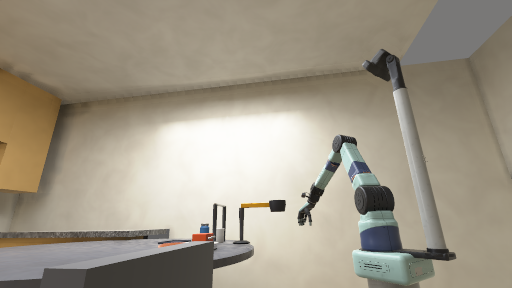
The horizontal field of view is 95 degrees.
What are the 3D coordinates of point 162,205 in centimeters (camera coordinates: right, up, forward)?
(-111.1, -73.1, 282.2)

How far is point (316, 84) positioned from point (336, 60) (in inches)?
14.18

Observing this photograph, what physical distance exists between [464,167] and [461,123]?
0.479m

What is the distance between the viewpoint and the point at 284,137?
2813 millimetres

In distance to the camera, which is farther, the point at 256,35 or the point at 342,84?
the point at 342,84

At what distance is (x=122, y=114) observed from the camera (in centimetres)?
334.5

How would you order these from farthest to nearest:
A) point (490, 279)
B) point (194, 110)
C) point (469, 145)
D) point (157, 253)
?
point (194, 110) → point (469, 145) → point (490, 279) → point (157, 253)

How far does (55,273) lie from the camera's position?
286 millimetres

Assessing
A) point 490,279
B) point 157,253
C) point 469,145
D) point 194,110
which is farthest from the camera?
point 194,110

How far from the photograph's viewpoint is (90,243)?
1805 millimetres

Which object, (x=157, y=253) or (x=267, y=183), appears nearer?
(x=157, y=253)

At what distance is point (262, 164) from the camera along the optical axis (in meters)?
2.759

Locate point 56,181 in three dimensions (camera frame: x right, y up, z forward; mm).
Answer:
(-2685, -505, 3195)

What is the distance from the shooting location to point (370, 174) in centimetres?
104.4

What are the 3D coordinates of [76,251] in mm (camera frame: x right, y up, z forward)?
(-951, -569, 1257)

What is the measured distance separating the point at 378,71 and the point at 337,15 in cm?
137.5

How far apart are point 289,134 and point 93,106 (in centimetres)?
289.6

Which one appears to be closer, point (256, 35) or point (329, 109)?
point (256, 35)

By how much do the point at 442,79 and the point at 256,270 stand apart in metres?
2.935

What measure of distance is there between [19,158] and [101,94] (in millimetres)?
1194

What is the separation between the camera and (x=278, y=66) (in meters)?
2.809

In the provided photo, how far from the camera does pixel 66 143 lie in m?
3.363

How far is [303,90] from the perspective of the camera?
9.708 ft
